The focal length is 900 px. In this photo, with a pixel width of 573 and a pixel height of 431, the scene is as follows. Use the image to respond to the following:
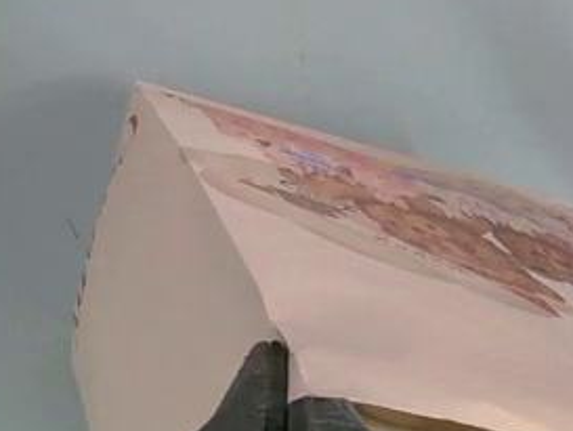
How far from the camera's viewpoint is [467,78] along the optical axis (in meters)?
0.561

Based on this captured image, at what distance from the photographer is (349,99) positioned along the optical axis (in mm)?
512

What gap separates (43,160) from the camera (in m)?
0.416

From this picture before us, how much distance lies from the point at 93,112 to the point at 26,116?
0.032 metres

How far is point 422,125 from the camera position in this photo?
1.727ft

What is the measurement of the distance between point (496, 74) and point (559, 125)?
5.2 cm

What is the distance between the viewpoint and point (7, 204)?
399 mm

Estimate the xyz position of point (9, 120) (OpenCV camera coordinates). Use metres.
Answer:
(-0.128, -0.043, 0.419)

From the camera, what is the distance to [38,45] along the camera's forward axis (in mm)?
444

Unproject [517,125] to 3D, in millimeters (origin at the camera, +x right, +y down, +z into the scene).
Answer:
(144, -56, 561)

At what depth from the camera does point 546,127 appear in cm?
57.2

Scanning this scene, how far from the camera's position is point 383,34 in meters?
0.547
